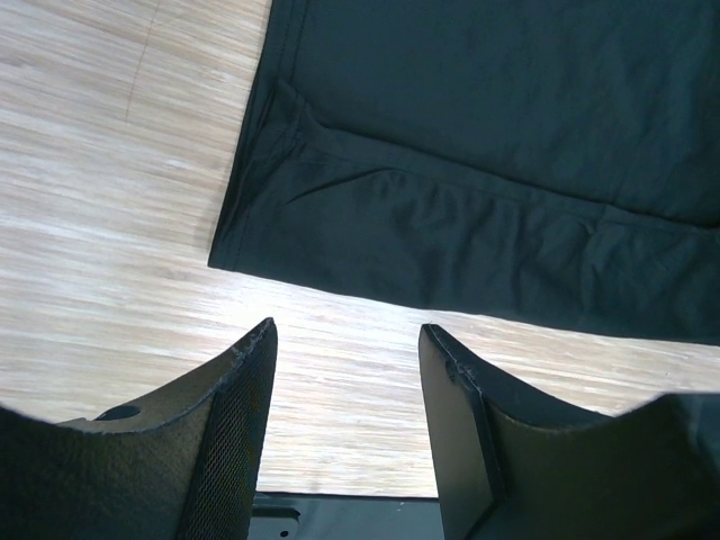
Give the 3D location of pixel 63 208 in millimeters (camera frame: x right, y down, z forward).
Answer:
(-159, -34, 233)

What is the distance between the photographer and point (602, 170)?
317 millimetres

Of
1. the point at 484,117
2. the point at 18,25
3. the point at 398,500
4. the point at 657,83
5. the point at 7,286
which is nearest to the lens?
the point at 18,25

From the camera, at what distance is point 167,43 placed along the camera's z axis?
0.223m

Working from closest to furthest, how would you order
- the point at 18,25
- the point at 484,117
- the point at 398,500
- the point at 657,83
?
the point at 18,25 < the point at 484,117 < the point at 657,83 < the point at 398,500

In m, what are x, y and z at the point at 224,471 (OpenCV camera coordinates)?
(-0.027, 0.039, 0.085)

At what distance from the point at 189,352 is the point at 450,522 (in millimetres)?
215

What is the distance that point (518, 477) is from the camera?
64 millimetres

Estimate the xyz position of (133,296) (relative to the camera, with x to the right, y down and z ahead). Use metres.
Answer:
(-0.133, 0.014, 0.257)

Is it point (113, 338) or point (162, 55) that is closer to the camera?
point (162, 55)

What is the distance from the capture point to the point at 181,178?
244mm

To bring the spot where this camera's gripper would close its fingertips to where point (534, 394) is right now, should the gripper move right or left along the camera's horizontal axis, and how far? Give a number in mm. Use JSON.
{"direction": "right", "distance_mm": 37}

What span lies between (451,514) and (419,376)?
228 mm

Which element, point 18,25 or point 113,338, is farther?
point 113,338

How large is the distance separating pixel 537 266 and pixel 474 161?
0.313 ft

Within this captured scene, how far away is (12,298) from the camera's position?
240 mm

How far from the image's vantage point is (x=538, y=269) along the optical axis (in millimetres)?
326

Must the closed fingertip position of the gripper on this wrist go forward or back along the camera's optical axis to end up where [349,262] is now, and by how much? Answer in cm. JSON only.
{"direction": "forward", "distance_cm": 13.4}

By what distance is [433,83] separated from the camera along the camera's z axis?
0.266 m

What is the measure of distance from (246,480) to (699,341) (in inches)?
17.57

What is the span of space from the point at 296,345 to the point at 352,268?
6.4 cm

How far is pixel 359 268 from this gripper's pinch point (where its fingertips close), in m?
0.139

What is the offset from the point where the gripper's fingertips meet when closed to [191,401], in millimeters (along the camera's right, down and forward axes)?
(-27, 5, -70)

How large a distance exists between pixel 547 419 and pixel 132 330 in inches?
10.13

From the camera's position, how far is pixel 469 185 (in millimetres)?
292

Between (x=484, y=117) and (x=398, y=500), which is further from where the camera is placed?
(x=398, y=500)

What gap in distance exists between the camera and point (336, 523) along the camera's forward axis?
351mm
